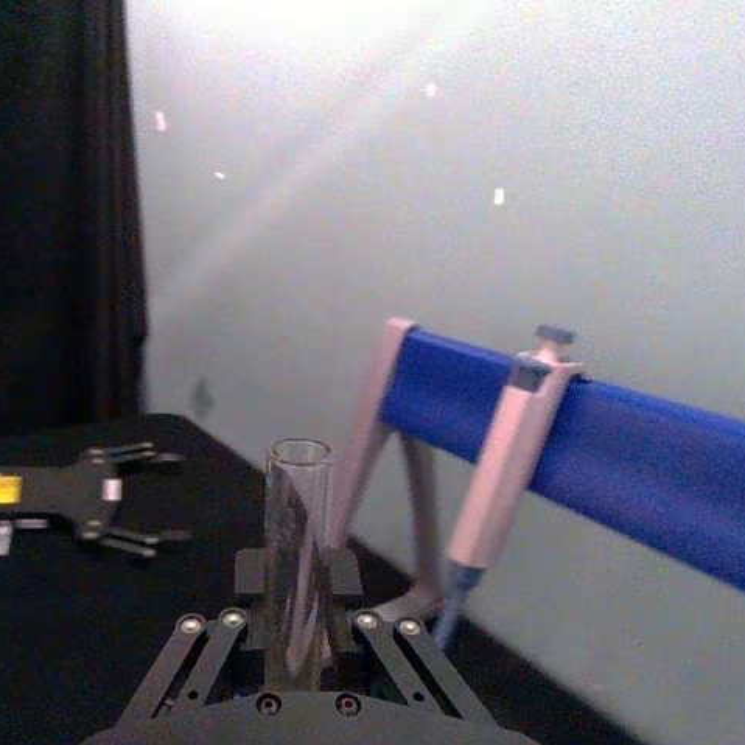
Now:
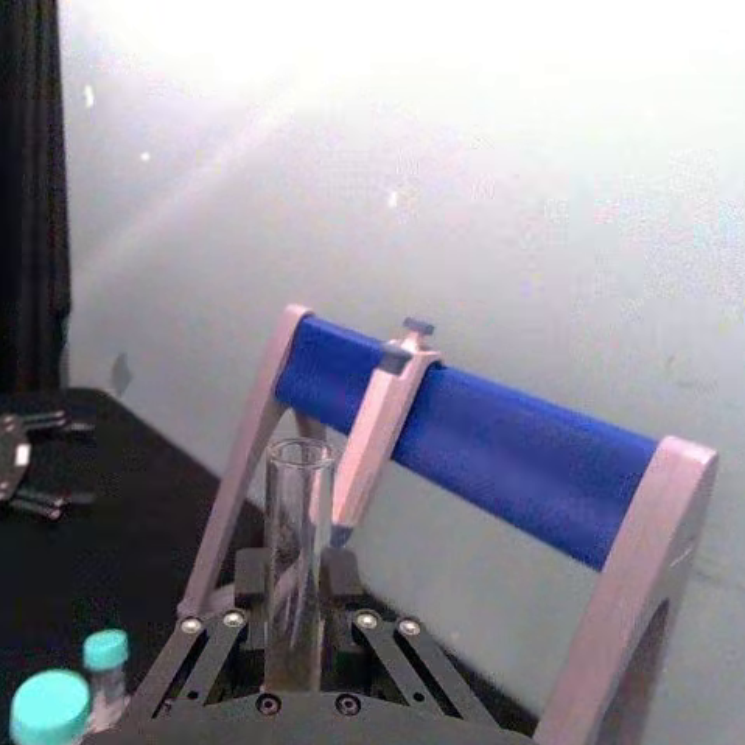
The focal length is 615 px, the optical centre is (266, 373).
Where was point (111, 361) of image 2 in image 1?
[191, 386]
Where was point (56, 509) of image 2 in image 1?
[149, 547]
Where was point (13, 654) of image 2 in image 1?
[107, 704]
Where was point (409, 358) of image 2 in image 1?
[547, 372]
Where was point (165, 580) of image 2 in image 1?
hidden
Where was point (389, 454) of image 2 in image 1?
[526, 483]
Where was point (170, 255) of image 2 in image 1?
[249, 274]
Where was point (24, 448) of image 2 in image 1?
[113, 483]
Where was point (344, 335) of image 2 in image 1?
[459, 348]
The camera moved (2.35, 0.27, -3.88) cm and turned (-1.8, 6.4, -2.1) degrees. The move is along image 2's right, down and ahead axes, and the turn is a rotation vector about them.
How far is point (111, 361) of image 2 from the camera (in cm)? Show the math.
In image 1: (191, 386)
Lens distortion: small
Corrected for the turn = (191, 386) rotated by (1.8, -6.4, 2.1) degrees = (120, 363)
Disparity in x = 120 − 111 = 9 px, too small to triangulate
Depth by eye ≈ 97.5 cm
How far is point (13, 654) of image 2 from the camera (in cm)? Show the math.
In image 1: (107, 704)
Lens distortion: small
Corrected for the turn = (107, 704) rotated by (1.8, -6.4, 2.1) degrees = (22, 684)
Disparity in y = 684 − 654 = 30 px
Pixels from centre = 684 − 373 = 311 px
Depth = (focal length × move down − pixels from centre × move ahead) / disparity = (615 × 0.27 − 311 × (-3.88)) / 30 = (166.05 − (-1206.68)) / 30 = 1372.73 / 30 = 45.8 cm
